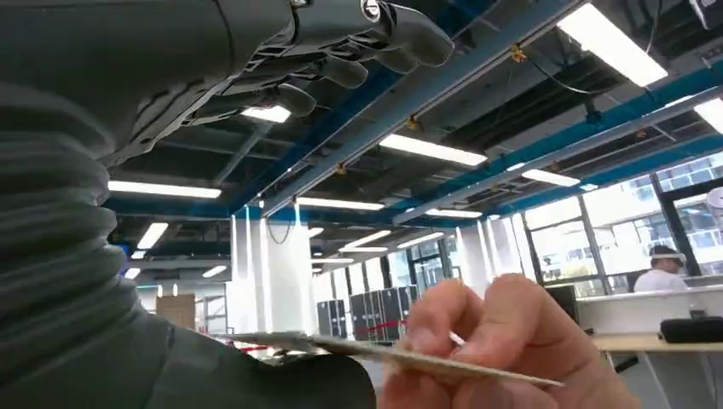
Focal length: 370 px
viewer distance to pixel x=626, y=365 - 74.2 in
